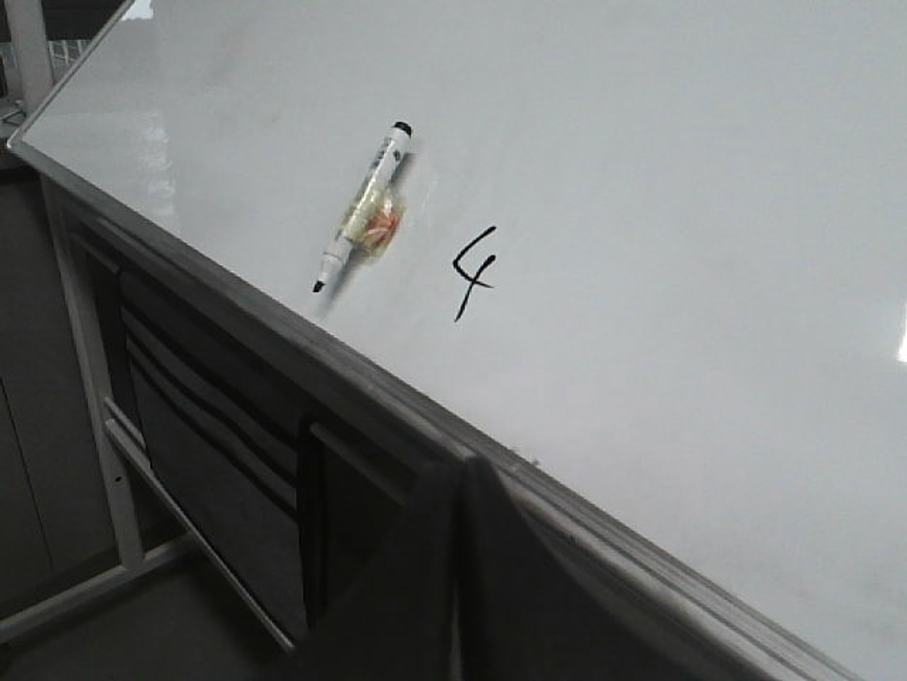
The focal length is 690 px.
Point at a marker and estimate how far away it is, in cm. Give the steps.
Location: (394, 145)
Endpoints: (319, 289), (407, 124)
Apparent size = √((407 − 319)² + (289 − 124)²) = 187 px
Real size ≈ 12.7 cm
Distance = focal length × real size ÷ apparent size = 690 × 12.7 ÷ 187 = 46.9 cm
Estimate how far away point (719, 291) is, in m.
0.331
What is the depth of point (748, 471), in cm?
29.0
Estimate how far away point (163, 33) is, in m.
0.765
